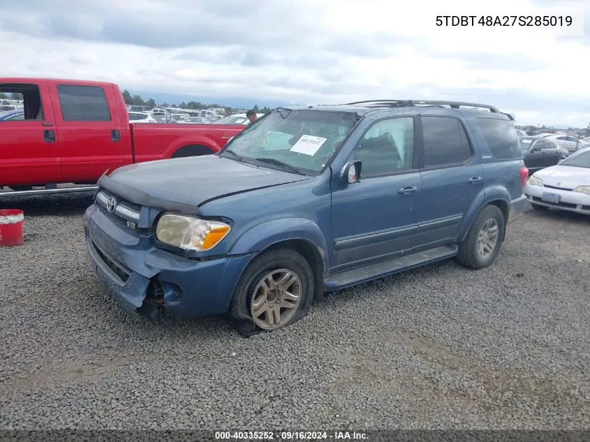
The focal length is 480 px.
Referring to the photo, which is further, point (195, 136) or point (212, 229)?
point (195, 136)

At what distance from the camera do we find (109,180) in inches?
155

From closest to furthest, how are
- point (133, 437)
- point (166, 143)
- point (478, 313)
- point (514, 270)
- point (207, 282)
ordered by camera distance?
point (133, 437) → point (207, 282) → point (478, 313) → point (514, 270) → point (166, 143)

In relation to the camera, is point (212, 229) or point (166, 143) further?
point (166, 143)

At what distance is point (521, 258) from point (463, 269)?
114cm

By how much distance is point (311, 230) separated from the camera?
3.59m

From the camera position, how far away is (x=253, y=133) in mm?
4906

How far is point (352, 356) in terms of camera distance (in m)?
3.40

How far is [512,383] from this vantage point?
10.5 feet

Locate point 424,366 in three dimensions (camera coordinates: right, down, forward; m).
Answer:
(0.91, 1.02, 3.35)

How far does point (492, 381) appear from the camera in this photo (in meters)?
3.21

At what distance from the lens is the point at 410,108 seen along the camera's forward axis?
4.62 metres

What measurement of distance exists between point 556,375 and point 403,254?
1.62m

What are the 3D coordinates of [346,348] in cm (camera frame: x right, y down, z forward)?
(38, 94, 350)

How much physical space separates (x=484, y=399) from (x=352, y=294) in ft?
5.50

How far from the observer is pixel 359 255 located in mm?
4102

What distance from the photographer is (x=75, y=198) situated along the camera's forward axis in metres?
8.20

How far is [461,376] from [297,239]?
148cm

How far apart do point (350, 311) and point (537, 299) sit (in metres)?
1.99

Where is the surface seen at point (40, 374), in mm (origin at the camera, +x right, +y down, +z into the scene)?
(-1582, 954, 2967)

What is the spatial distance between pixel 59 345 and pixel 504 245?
560 cm

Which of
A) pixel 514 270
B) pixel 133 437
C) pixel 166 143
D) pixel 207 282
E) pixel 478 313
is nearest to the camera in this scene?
pixel 133 437

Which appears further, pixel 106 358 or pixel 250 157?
pixel 250 157
